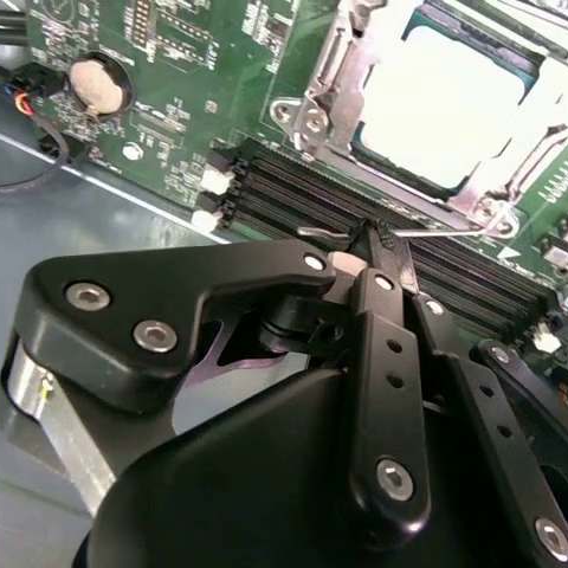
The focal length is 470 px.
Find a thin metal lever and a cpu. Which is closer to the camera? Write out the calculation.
Thin metal lever: pixel (464, 232), depth ≈ 18.0 cm
Cpu: pixel (452, 99), depth ≈ 14.8 cm
Compare the depths: 14.8 < 18.0
Closer to the camera: cpu
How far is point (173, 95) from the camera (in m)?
0.175
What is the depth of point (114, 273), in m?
0.079
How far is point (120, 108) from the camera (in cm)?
17.7
